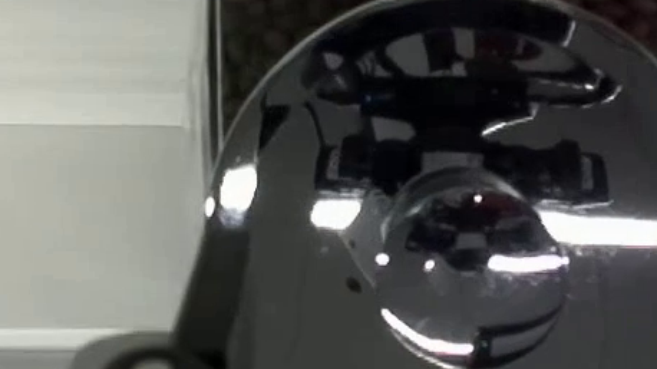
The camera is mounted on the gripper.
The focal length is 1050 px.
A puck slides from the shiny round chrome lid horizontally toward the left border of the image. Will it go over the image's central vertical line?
yes
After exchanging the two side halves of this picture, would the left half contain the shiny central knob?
yes
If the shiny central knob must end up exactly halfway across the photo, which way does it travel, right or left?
left
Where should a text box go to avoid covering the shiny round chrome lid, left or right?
left
